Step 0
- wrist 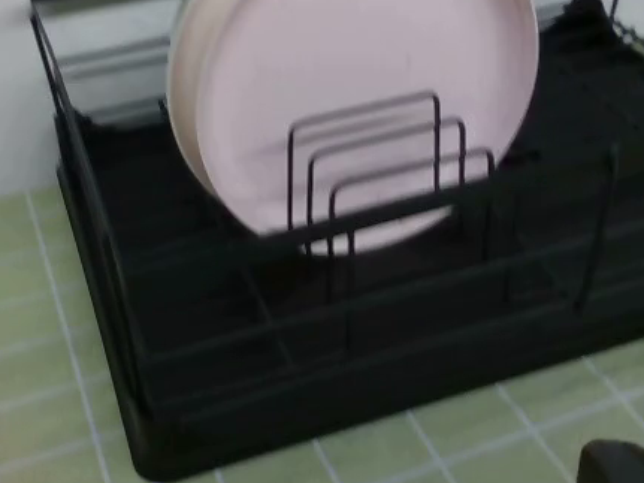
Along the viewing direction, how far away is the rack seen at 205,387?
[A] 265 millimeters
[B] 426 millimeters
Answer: B
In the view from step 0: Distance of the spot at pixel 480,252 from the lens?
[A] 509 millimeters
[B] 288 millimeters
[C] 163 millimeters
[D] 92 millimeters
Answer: A
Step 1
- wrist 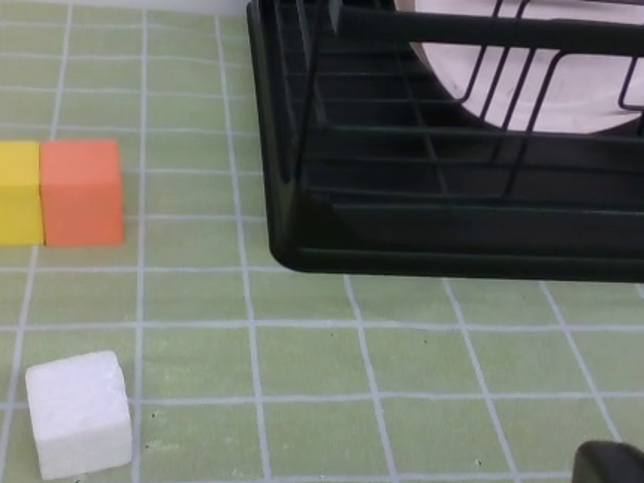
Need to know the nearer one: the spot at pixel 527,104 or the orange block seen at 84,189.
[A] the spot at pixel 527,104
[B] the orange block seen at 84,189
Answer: B
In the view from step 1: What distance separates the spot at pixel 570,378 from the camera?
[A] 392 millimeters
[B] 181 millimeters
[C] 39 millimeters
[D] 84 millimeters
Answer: A
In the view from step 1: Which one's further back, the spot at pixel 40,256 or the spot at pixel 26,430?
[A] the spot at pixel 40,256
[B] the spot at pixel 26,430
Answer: A
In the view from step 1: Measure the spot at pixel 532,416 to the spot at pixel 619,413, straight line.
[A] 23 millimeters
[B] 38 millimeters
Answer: B
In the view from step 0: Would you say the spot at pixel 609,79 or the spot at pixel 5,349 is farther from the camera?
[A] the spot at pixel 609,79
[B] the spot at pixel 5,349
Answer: A
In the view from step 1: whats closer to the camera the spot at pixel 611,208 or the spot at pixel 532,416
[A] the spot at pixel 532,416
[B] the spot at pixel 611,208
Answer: A
